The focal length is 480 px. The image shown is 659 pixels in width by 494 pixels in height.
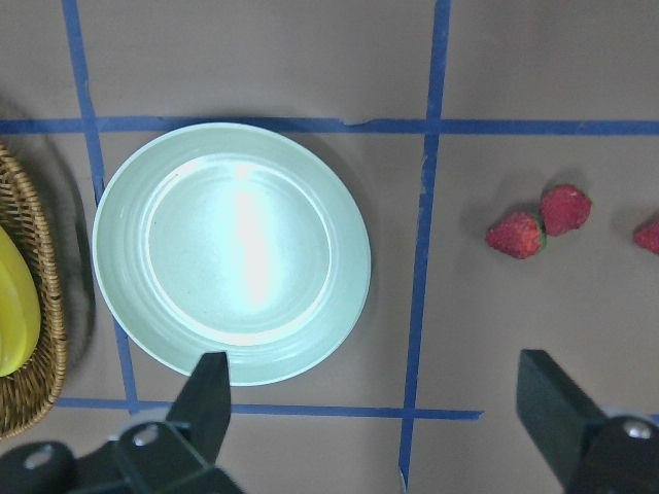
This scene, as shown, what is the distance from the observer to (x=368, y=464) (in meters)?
0.429

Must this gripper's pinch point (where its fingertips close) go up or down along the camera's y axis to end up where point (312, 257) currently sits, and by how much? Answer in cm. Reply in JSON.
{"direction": "up", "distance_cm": 3.0}

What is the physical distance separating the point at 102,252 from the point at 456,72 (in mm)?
274

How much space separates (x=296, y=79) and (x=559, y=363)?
299mm

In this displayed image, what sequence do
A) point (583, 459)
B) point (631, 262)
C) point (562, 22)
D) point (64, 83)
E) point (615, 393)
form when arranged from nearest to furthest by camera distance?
point (583, 459) → point (562, 22) → point (64, 83) → point (631, 262) → point (615, 393)

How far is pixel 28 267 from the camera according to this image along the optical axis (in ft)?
1.187

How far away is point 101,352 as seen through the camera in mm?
398

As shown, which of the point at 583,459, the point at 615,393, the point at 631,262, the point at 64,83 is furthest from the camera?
the point at 615,393

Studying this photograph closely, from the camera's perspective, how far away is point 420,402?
0.405 metres

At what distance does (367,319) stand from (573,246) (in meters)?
0.163

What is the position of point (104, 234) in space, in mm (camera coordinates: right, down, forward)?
(-164, -8, 338)

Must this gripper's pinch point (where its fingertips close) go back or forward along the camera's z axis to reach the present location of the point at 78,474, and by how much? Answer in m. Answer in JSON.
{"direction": "back", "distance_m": 0.064}

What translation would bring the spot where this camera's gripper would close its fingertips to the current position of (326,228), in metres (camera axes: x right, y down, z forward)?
(-0.019, -0.051, 0.184)

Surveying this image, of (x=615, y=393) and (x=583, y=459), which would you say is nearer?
(x=583, y=459)

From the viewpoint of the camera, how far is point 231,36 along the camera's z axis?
311mm

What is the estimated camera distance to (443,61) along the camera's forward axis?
12.28 inches

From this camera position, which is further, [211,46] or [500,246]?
[500,246]

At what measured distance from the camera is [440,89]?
318 mm

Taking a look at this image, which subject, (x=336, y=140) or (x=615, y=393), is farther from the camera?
(x=615, y=393)

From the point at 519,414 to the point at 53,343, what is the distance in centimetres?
33.8

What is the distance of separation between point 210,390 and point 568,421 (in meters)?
0.087

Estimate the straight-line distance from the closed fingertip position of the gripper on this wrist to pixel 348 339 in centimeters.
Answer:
22.9

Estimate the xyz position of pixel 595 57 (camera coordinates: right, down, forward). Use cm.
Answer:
(16.6, -12.2, 30.8)

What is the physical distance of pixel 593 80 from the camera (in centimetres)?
31.3

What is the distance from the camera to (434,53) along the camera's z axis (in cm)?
31.0

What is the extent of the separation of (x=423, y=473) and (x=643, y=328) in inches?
8.70

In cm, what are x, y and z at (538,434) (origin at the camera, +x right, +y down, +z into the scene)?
(5.4, 5.1, 12.9)
